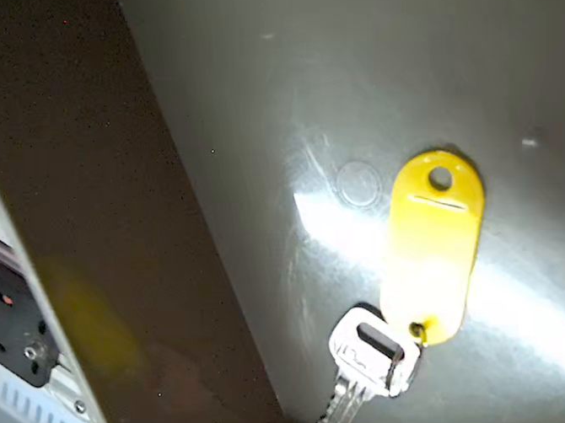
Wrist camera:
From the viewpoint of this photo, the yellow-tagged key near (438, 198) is 14 cm away.
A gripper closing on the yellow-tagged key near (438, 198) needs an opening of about 2 cm.
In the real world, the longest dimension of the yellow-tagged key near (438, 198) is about 5 cm.
